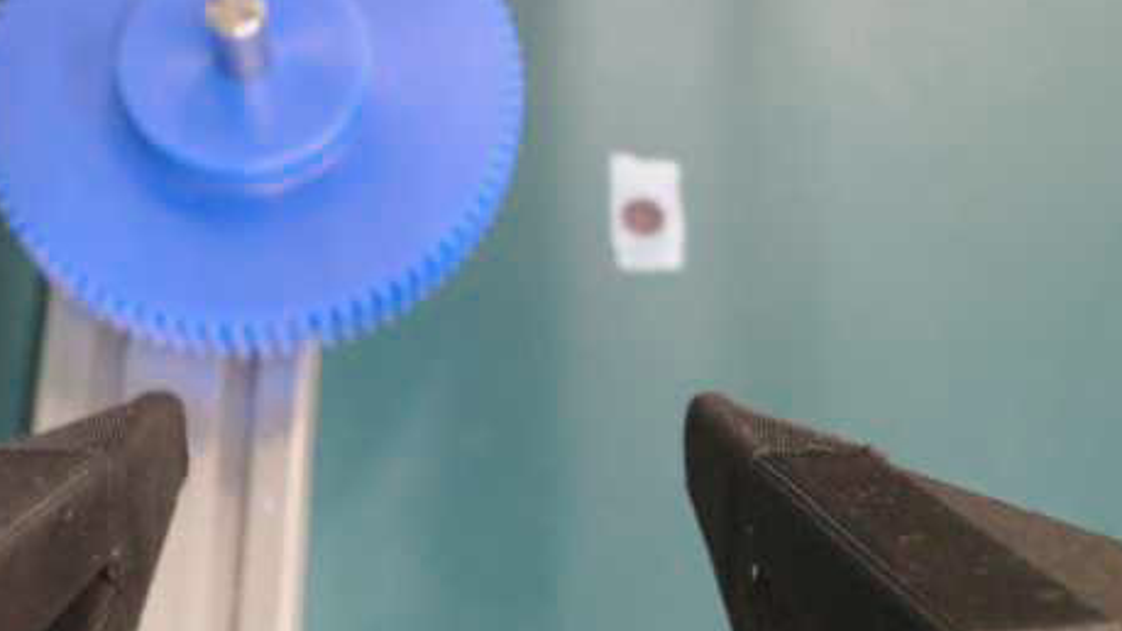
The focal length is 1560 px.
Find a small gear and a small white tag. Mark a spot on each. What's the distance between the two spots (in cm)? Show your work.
Small gear: at (250, 84), depth ~ 33.4 cm
Small white tag: at (646, 184), depth ~ 39.8 cm
Offset in the image plane ~ 9.2 cm
Depth offset = 39.8 - 33.4 = 6.4 cm
Total distance = sqrt(offset in the image plane**2 + depth offset**2) = sqrt(9.2**2 + 6.4**2) = 11.2 cm
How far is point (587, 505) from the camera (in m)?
0.367
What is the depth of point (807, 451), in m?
0.139
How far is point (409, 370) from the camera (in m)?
0.377
